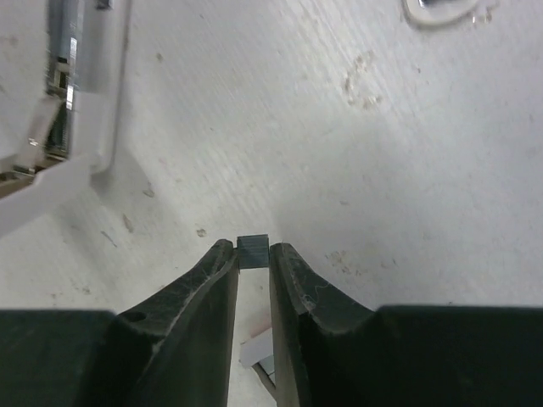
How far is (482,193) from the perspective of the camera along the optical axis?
17.1cm

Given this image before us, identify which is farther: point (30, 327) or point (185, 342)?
point (185, 342)

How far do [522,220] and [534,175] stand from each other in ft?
0.067

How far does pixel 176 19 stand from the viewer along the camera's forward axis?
0.183 m

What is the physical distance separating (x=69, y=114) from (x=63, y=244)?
90mm

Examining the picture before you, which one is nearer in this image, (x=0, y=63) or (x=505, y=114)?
(x=505, y=114)

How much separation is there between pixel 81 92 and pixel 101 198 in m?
0.063

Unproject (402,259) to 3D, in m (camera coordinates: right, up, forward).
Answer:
(0.064, -0.028, 0.183)

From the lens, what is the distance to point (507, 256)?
0.570 feet

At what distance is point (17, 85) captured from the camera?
20.7cm

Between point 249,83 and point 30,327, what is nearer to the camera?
point 30,327

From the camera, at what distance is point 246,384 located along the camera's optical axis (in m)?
0.213

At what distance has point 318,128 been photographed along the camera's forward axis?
7.07 inches

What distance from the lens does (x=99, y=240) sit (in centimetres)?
21.5

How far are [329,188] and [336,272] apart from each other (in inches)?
1.72

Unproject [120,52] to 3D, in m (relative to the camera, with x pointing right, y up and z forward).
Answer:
(-0.079, 0.079, 0.190)

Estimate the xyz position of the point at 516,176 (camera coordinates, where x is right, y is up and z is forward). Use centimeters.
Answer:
(11.0, 1.2, 16.7)

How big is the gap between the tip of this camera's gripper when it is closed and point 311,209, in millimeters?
49

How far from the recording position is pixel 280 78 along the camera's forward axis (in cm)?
17.9

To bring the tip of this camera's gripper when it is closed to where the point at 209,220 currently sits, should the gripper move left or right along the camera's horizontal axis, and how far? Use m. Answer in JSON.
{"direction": "left", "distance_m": 0.026}

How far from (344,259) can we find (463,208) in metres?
0.061

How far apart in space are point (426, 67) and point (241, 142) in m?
0.092

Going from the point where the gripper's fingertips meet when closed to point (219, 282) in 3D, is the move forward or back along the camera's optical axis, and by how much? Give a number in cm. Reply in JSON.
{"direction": "back", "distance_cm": 4.8}

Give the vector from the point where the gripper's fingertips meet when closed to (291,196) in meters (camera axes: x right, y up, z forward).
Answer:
(0.018, 0.022, 0.039)

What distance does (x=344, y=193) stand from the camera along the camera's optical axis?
183 mm

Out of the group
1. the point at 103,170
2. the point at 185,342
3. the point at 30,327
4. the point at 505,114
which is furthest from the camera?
the point at 103,170

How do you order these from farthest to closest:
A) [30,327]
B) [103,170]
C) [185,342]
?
[103,170] > [185,342] > [30,327]
